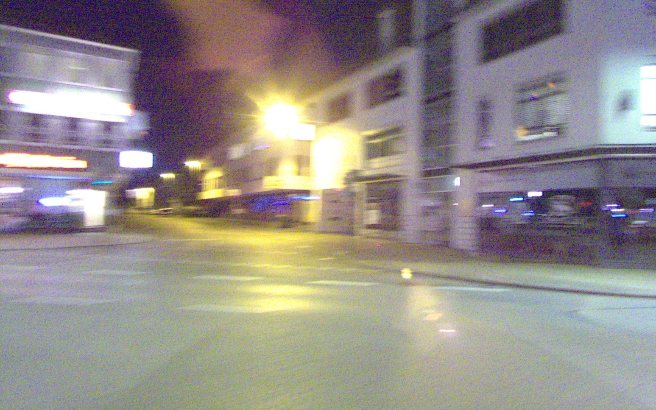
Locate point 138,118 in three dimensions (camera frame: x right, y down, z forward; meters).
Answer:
(-12.47, -5.47, 28.71)

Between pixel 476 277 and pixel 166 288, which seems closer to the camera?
pixel 166 288

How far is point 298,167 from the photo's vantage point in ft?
128

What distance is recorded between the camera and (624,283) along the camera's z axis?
9760 millimetres

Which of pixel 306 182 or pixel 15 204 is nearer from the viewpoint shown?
pixel 15 204

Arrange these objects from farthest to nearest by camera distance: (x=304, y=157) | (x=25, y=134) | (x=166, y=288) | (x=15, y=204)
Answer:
(x=304, y=157) > (x=25, y=134) > (x=15, y=204) > (x=166, y=288)

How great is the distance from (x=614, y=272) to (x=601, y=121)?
4.75 metres

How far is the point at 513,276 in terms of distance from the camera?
10.7m

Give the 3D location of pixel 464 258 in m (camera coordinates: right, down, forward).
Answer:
(4.87, 1.85, 14.76)

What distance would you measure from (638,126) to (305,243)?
49.7 ft

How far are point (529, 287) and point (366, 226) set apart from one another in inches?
662

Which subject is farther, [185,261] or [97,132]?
[97,132]

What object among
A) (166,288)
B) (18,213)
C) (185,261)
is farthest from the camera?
(18,213)

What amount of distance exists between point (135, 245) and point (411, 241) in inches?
517

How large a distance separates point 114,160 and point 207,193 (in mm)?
44547

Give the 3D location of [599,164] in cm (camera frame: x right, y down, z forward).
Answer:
(882, -127, 1317)

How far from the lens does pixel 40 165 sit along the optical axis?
75.5ft

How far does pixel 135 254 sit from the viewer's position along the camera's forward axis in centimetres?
1575

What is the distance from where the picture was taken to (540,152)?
13348 millimetres

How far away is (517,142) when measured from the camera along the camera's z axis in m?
15.9

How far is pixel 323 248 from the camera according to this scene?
61.9 ft

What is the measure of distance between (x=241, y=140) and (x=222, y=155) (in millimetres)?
9605

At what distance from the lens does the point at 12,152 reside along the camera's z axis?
22.5m
